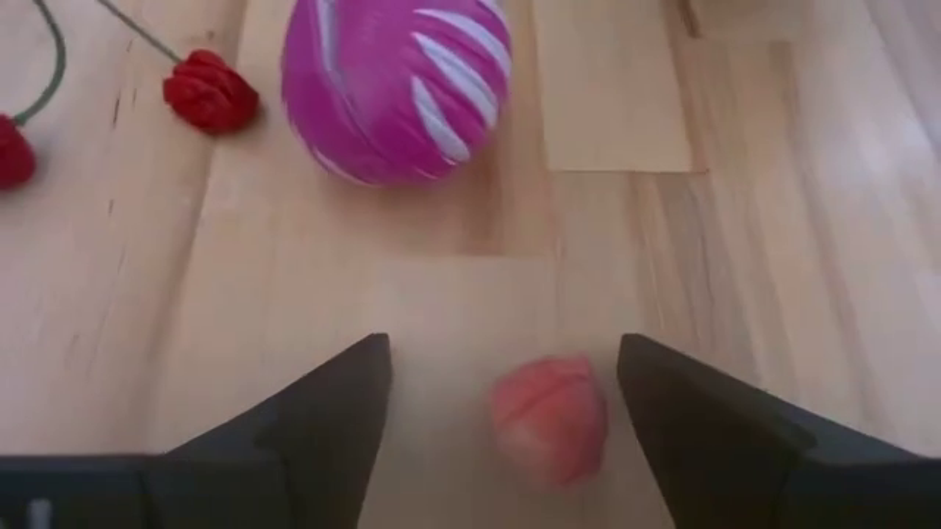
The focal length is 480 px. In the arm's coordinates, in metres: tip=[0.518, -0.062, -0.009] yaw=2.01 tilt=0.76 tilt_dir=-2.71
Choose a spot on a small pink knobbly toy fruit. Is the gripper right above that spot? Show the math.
Small pink knobbly toy fruit: at (547, 419)
Going straight down, the gripper lands at: (514, 348)
Offset right in the picture ≈ 0.004 m
Offset up in the picture ≈ -0.016 m
Picture right, in the arm's axes = (cos(yaw), sin(yaw)) = (cos(2.01), sin(2.01)) = (-0.425, 0.905)
Picture up, in the arm's axes = (-sin(yaw), cos(yaw)) = (-0.905, -0.425)
Move = offset right · picture right + offset up · picture up = 0.004 · (-0.425, 0.905) + (-0.016) · (-0.905, -0.425) = (0.013, 0.010) m
Target = tip + move = (0.518, -0.062) + (0.013, 0.010) = (0.531, -0.052) m
Distance to move = √(0.013² + 0.010²) = 0.016 m
Lined up (within 0.02 m)? 0.016 < 0.02, so yes
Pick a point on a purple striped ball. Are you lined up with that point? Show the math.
Purple striped ball: at (393, 81)
Going straight down, the gripper lands at: (514, 348)
Offset right in the picture ≈ -0.026 m
Offset up in the picture ≈ 0.043 m
Picture right, in the arm's axes = (cos(yaw), sin(yaw)) = (cos(2.01), sin(2.01)) = (-0.425, 0.905)
Picture up, in the arm's axes = (-sin(yaw), cos(yaw)) = (-0.905, -0.425)
Move = offset right · picture right + offset up · picture up = -0.026 · (-0.425, 0.905) + 0.043 · (-0.905, -0.425) = (-0.028, -0.042) m
Target = tip + move = (0.518, -0.062) + (-0.028, -0.042) = (0.490, -0.104) m
Distance to move = √((-0.028)² + (-0.042)²) = 0.050 m
Lined up (within 0.02 m)? 0.050 ≥ 0.02, so no
